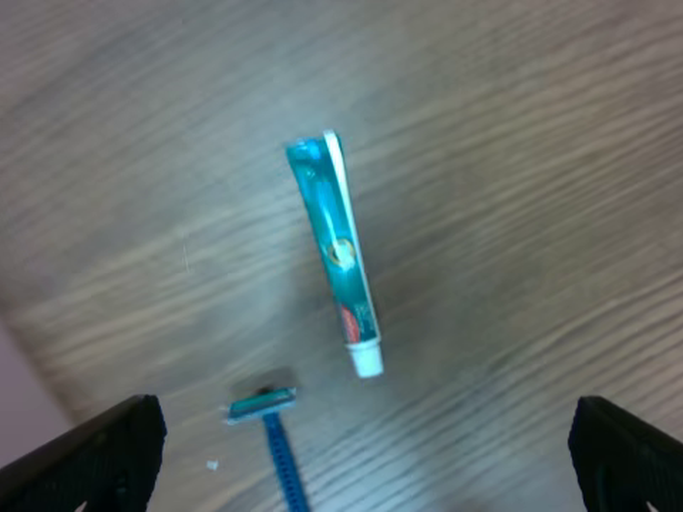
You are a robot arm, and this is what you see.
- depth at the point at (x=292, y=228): 29 cm
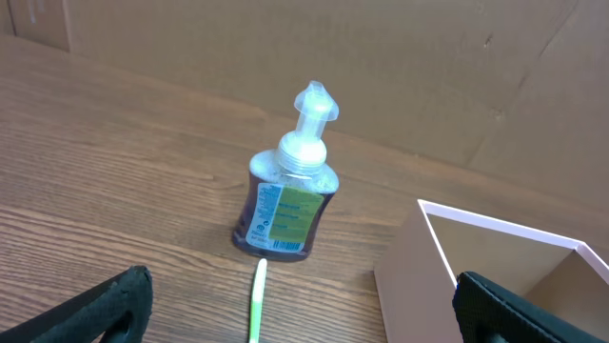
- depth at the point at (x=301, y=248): 30 cm
